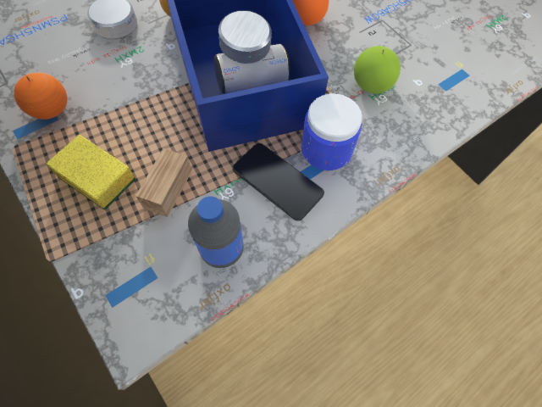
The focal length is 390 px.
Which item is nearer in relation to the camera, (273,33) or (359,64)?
(359,64)

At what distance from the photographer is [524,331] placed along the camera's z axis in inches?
55.82

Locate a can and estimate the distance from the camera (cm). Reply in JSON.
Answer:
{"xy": [112, 18], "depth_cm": 76.1}

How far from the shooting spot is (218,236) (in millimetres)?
494

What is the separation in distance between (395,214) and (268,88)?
3.889ft

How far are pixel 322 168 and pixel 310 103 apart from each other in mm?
107

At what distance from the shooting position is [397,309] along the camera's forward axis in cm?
145.1

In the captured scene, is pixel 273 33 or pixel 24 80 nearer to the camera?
pixel 24 80

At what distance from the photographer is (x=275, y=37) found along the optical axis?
2.590ft

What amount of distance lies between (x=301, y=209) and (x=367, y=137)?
19.2cm

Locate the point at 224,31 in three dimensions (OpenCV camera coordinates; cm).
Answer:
(-7.3, -27.2, 62.9)

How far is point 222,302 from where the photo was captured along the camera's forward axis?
0.57 meters

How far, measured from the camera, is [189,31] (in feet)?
2.60

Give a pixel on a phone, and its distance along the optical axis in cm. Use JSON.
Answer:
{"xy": [279, 181], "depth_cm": 64.0}

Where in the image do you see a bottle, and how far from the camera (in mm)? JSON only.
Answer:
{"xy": [216, 231], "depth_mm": 491}

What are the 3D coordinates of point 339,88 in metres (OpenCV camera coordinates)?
(0.130, -0.218, 0.741)

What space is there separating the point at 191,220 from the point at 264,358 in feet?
3.34

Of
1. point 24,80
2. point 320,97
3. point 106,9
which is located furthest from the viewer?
point 106,9

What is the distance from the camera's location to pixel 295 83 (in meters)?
0.59

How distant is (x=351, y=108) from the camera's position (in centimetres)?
59.5
